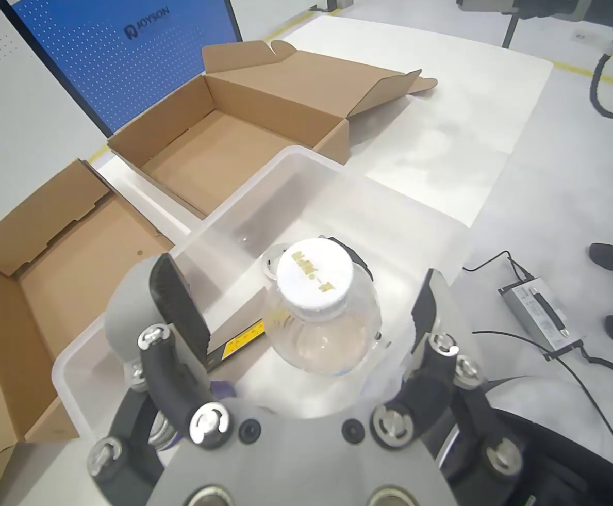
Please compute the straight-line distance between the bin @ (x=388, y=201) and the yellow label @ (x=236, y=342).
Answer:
20.5 cm
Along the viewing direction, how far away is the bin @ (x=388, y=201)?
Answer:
22.4 cm
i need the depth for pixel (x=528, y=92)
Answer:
41.2 cm
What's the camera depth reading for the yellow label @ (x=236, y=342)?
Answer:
25.4 cm
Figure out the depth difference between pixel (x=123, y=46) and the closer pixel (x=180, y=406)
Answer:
159.4 cm
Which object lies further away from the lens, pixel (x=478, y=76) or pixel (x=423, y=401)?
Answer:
Pixel (x=478, y=76)
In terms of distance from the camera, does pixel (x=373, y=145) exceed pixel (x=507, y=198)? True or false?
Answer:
False
